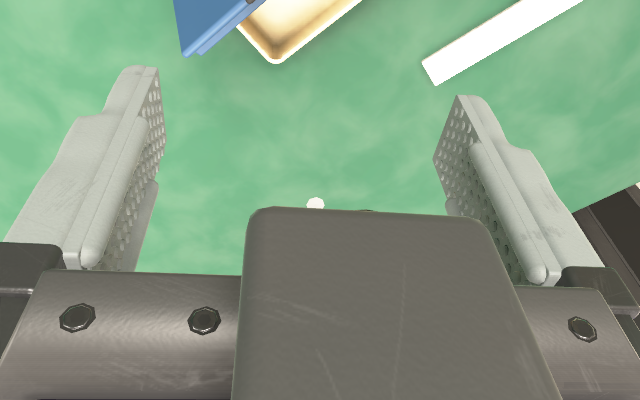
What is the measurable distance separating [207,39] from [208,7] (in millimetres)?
14

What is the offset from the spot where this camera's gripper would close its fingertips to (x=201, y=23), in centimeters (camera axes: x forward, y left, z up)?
(3.2, 4.5, 4.4)

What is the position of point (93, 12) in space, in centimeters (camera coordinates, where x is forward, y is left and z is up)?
(27.1, 13.4, 11.1)

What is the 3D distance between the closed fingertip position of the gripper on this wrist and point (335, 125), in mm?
182

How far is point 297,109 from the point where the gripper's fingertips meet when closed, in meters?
0.173

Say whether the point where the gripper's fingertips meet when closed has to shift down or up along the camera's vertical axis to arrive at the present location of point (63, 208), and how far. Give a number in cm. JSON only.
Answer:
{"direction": "down", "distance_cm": 3.0}

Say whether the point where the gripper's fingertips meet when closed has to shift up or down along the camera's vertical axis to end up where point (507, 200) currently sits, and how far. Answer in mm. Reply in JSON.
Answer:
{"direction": "down", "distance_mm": 28}

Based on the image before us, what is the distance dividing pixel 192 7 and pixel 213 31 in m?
0.022

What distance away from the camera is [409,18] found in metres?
0.284

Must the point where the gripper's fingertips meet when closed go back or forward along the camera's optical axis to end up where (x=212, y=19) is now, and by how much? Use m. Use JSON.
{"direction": "forward", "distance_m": 0.028}

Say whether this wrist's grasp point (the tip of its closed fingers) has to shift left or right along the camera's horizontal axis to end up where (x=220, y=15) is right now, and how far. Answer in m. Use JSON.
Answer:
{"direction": "left", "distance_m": 0.035}

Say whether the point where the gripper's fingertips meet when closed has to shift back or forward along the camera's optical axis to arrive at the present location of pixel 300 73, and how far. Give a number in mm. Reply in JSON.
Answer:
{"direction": "forward", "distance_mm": 150}

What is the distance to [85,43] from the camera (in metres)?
0.284

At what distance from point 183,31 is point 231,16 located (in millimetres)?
27

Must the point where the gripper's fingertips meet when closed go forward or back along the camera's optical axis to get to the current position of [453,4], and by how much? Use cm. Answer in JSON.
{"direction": "forward", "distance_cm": 12.4}

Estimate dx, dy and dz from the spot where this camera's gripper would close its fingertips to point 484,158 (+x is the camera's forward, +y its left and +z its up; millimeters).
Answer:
(-28, -50, -17)

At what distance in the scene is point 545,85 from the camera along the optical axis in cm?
32.2

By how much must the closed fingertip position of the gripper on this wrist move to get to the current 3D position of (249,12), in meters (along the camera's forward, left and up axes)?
(0.028, 0.024, 0.047)

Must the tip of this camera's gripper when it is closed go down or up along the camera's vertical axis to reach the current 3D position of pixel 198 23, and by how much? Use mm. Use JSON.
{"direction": "up", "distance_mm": 44}

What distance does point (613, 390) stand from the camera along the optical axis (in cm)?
6.8
